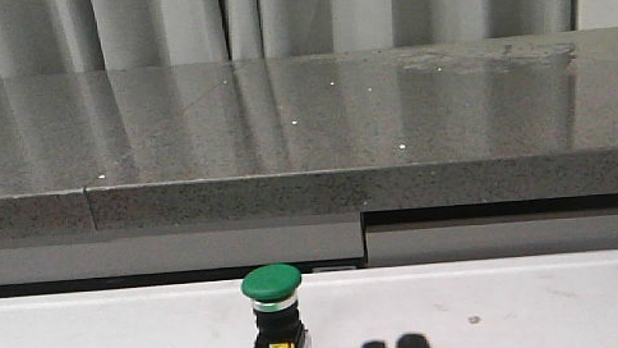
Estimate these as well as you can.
### I'm about to grab the green button. How wide is it? Reply in plain English.
Best guess: 0.037 m.

### Say the depth of the green button. Reply in plain English.
That's 0.397 m.

